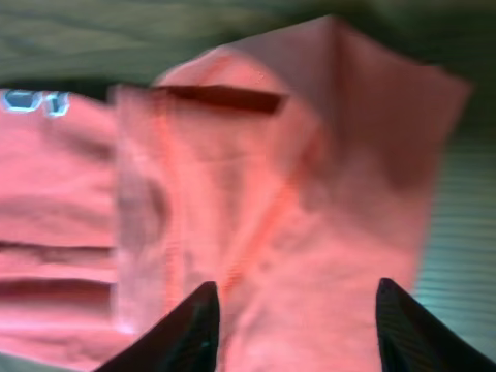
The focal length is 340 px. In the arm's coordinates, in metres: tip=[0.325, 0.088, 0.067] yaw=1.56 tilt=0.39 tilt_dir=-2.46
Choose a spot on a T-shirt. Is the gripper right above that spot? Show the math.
T-shirt: at (242, 179)
Going straight down, the gripper lands at: (334, 234)
Error right in the image ≈ -0.047 m
Error up in the image ≈ 0.026 m
Image right, in the arm's axes = (cos(yaw), sin(yaw)) = (cos(1.56), sin(1.56)) = (0.011, 1.000)
Image up, in the arm's axes = (-sin(yaw), cos(yaw)) = (-1.000, 0.011)
Move = error right × image right + error up × image up = -0.047 × (0.011, 1.000) + 0.026 × (-1.000, 0.011) = (-0.027, -0.047) m
Goal = tip + move = (0.325, 0.088) + (-0.027, -0.047) = (0.298, 0.041) m
Distance to move = √((-0.027)² + (-0.047)²) = 0.054 m
Lined up (within 0.02 m)? 0.054 ≥ 0.02, so no
